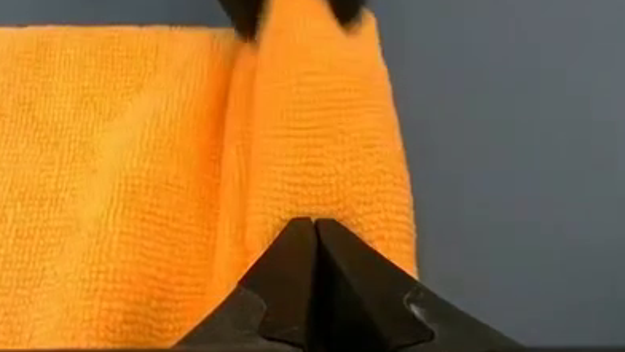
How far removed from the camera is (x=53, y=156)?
113 millimetres

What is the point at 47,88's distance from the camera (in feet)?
0.406

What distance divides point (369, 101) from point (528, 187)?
0.053 metres

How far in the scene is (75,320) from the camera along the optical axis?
0.095 meters

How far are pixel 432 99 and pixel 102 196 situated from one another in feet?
0.297

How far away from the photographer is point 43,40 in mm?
134

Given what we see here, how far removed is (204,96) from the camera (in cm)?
12.4

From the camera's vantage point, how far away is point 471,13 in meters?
0.164

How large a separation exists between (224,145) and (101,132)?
0.097ft

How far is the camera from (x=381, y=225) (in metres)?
0.101

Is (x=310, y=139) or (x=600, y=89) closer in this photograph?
(x=310, y=139)

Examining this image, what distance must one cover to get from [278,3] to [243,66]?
0.064 ft

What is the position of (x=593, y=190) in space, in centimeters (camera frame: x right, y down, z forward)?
(7.0, 0.3, 13.6)

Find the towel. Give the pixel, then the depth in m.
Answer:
(37, 183), 0.109 m

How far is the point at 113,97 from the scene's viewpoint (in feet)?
0.407

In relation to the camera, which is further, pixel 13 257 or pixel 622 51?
pixel 622 51

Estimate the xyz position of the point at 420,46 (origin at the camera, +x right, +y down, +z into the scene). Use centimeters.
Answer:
(3.1, -3.8, 15.5)
